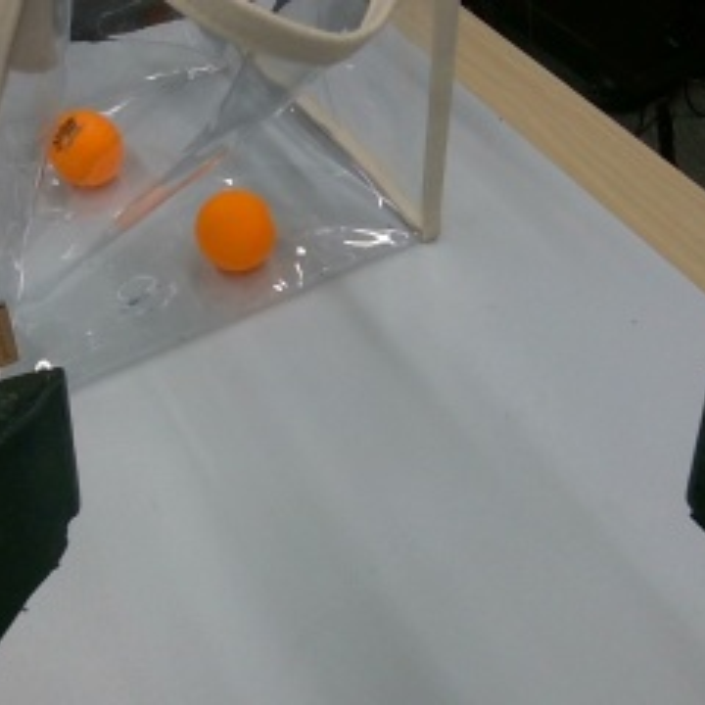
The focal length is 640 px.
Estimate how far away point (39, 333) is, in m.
0.30
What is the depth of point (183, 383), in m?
0.29
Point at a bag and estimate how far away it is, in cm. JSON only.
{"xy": [145, 160], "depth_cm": 37.8}
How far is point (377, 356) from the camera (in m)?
0.31
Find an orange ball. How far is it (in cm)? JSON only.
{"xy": [236, 230], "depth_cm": 30.7}
